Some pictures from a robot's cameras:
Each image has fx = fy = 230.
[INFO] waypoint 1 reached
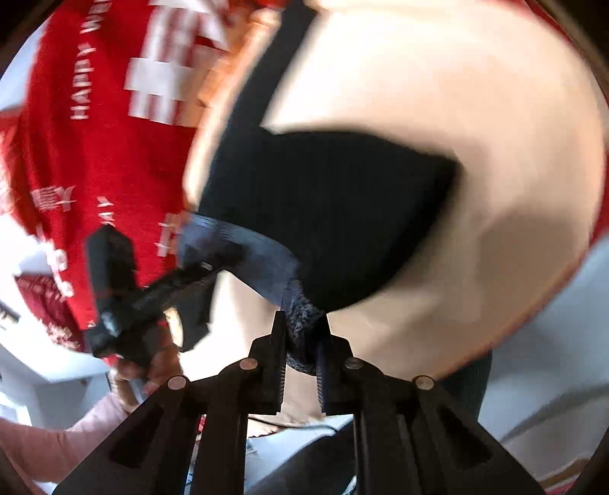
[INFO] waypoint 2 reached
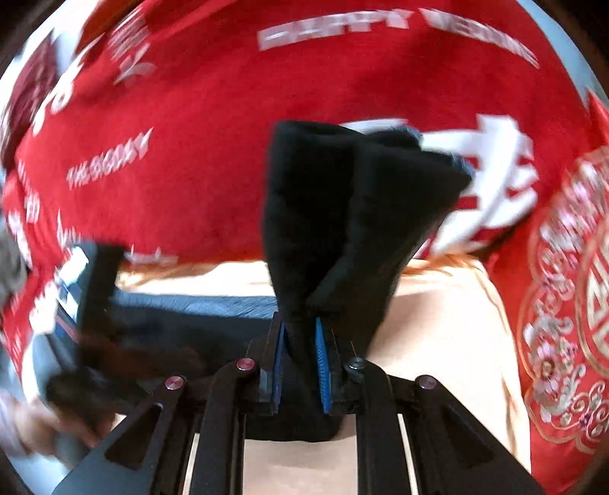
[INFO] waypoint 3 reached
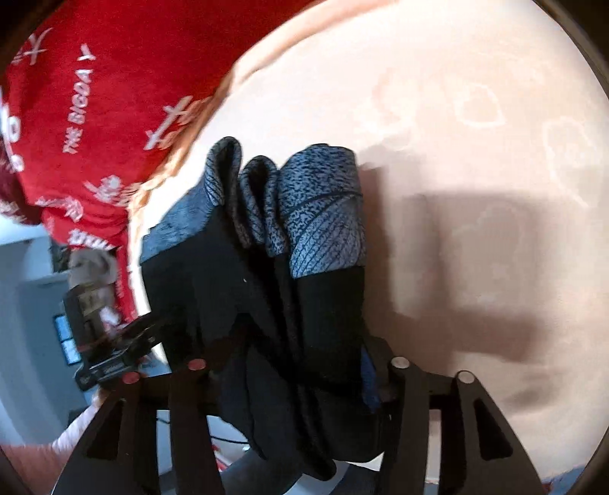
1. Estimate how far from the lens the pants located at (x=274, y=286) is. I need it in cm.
Approx. 10.3 centimetres
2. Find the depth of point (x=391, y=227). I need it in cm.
Approx. 13.7 centimetres
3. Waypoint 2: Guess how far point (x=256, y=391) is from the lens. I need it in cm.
Approx. 6.7 centimetres
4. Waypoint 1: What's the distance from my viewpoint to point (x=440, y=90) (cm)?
Approx. 13.3 centimetres
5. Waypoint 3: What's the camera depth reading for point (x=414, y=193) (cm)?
Approx. 12.6 centimetres
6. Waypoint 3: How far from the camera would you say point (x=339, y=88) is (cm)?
Approx. 15.3 centimetres
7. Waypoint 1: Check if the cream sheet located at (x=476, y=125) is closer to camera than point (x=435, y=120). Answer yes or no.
Yes
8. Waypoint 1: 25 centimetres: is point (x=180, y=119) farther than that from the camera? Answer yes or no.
Yes
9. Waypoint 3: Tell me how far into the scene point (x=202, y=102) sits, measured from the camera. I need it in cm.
Approx. 25.9 centimetres
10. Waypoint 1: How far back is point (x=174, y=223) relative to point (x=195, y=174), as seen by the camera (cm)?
Approx. 8.2 centimetres
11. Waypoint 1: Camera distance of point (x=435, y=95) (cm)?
Approx. 13.7 centimetres
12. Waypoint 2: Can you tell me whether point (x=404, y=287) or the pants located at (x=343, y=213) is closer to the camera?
The pants located at (x=343, y=213)
